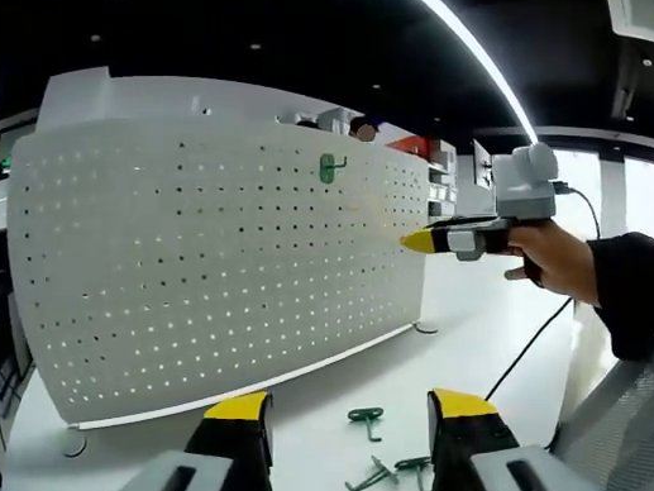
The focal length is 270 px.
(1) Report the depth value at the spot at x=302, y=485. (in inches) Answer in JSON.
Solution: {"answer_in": 7.2}
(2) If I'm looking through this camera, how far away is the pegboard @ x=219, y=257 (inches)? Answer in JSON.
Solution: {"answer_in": 12.0}
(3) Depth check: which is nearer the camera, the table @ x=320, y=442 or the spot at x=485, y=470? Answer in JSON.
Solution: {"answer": "spot at x=485, y=470"}
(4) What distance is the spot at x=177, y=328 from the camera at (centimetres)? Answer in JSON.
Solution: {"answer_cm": 27.7}
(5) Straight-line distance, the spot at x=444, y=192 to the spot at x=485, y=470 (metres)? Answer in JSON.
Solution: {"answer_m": 4.781}
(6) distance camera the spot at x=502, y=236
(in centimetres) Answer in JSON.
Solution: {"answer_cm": 22.5}
